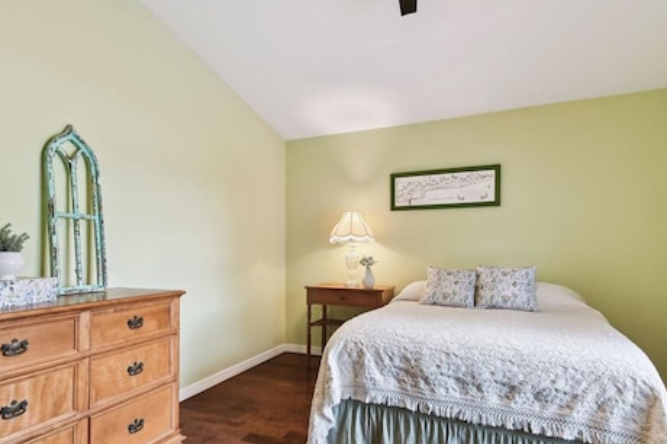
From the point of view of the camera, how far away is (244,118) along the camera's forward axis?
3.67 m

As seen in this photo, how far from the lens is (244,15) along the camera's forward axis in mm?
2723

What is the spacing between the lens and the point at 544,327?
219 cm

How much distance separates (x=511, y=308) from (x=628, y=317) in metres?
1.09

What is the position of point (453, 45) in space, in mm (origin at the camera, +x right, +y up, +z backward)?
(786, 1168, -2909)

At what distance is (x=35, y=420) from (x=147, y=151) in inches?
67.2

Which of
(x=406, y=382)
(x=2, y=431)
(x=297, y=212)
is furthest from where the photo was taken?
(x=297, y=212)

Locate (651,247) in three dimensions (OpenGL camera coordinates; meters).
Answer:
(2.33, -0.20, -3.22)

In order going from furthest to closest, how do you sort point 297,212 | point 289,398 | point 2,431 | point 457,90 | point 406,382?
point 297,212
point 457,90
point 289,398
point 406,382
point 2,431

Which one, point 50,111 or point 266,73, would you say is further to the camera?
point 266,73

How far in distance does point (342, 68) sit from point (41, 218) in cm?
226

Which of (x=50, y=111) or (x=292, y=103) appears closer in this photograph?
(x=50, y=111)

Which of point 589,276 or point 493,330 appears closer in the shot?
point 493,330

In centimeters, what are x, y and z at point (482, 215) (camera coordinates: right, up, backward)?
(126, 4, -365)

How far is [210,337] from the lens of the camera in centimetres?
311

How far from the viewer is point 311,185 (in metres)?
4.27

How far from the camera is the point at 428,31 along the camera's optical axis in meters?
2.78

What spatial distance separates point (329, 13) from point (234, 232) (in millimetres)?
1807

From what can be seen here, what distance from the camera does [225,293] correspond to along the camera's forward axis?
3.33m

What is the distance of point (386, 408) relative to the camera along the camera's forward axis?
6.65ft

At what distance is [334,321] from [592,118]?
104 inches

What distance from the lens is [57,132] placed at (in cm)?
209

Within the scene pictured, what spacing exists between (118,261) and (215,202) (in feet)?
3.33
